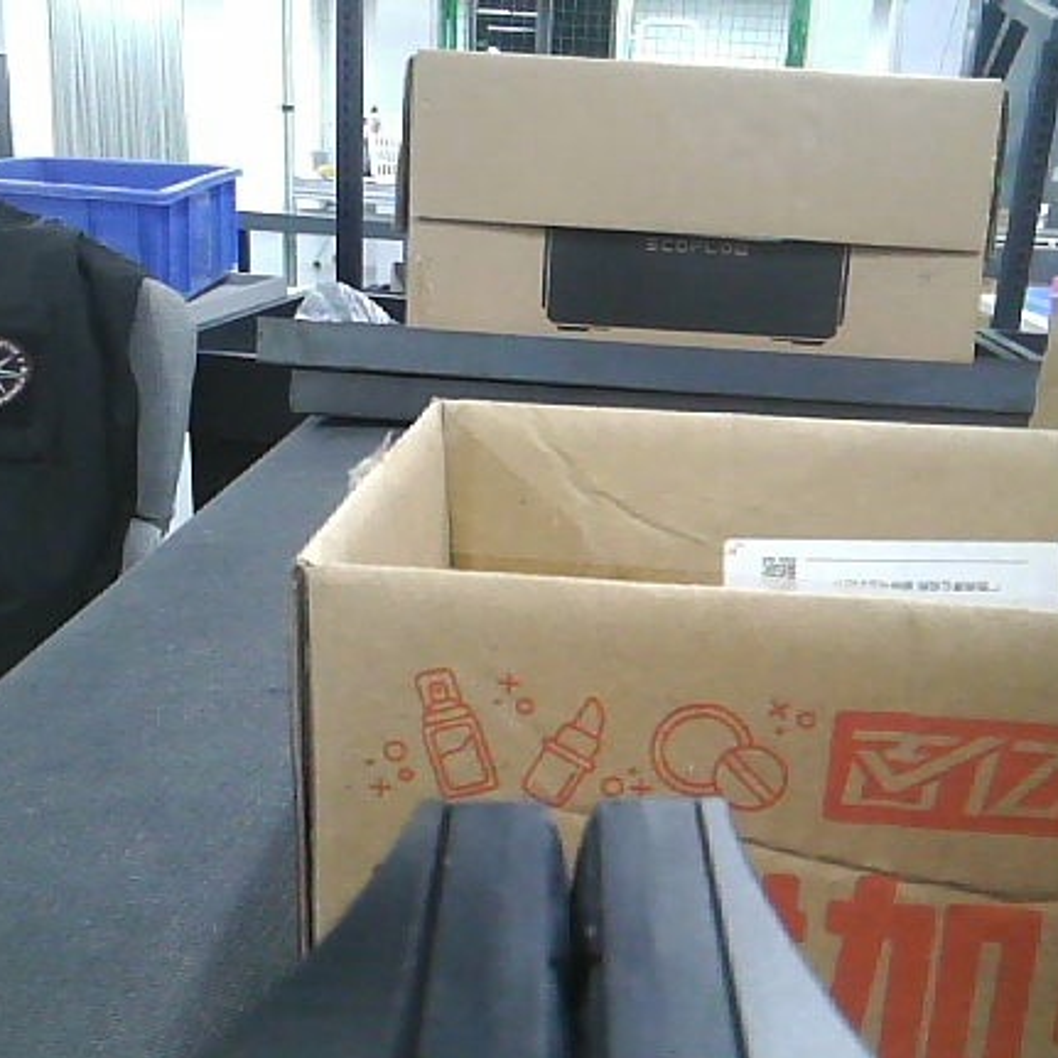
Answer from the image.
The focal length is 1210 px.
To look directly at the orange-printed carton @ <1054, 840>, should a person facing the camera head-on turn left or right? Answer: Left
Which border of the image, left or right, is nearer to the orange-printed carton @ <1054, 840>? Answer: Right
